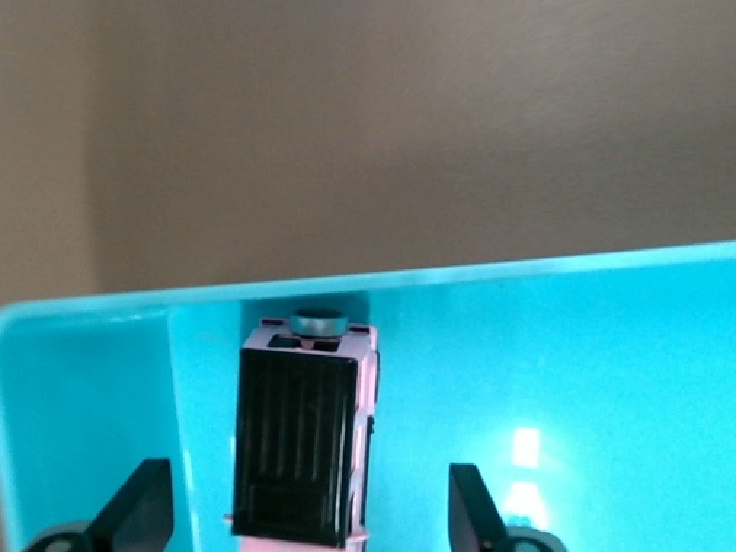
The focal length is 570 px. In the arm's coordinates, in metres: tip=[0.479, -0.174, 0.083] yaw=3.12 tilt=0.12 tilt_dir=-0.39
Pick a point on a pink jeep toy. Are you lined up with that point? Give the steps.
Pink jeep toy: pixel (300, 487)
Spot straight below the gripper: (326, 450)
Gap right in the picture ≈ -0.010 m
Gap up in the picture ≈ -0.013 m
Picture right, in the arm's axes = (cos(yaw), sin(yaw)) = (cos(3.12), sin(3.12)) = (-1.000, 0.022)
Picture up, in the arm's axes = (-sin(yaw), cos(yaw)) = (-0.022, -1.000)
Move = gap right × picture right + gap up × picture up = -0.010 × (-1.000, 0.022) + (-0.013) × (-0.022, -1.000) = (0.010, 0.013) m
Target = tip + move = (0.479, -0.174) + (0.010, 0.013) = (0.489, -0.161) m
Distance to move = √(0.010² + 0.013²) = 0.016 m
Lined up (within 0.02 m)? 0.016 < 0.02, so yes
